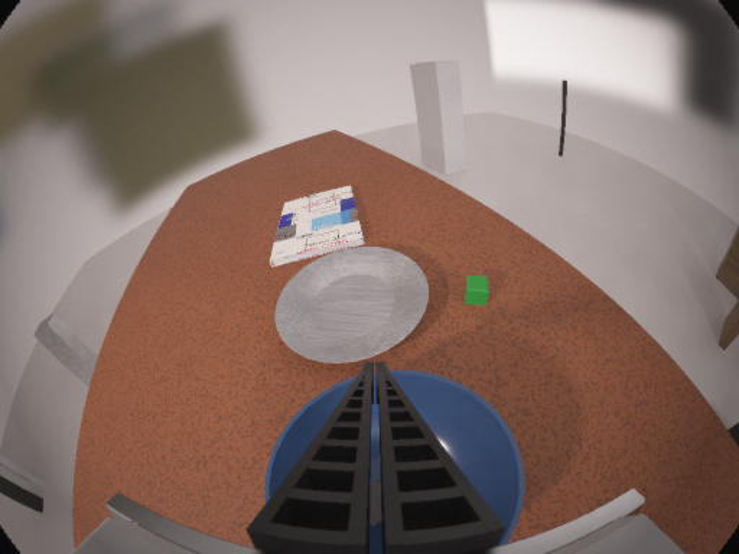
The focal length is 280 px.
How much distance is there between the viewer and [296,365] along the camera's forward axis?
236 millimetres

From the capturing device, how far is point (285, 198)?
0.539 meters

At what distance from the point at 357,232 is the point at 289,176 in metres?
0.392

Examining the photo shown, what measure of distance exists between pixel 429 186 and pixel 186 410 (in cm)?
47.5

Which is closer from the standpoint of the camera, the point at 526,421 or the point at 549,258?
the point at 526,421

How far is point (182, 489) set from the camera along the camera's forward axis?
0.147m

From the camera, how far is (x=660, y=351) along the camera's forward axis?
0.153m

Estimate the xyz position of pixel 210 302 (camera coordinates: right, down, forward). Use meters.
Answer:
(-0.214, 0.034, 0.328)

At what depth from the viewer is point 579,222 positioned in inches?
61.71

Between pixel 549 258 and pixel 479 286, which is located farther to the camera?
pixel 549 258

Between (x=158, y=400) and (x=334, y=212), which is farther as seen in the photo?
(x=334, y=212)

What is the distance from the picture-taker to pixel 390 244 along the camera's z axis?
34.8 centimetres

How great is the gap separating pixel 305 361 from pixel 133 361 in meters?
0.265

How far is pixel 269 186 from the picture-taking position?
62.4 cm

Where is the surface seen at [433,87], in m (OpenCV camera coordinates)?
(0.545, -1.610, 1.926)

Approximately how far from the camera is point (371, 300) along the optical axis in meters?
0.275

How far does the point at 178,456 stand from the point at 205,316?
180mm
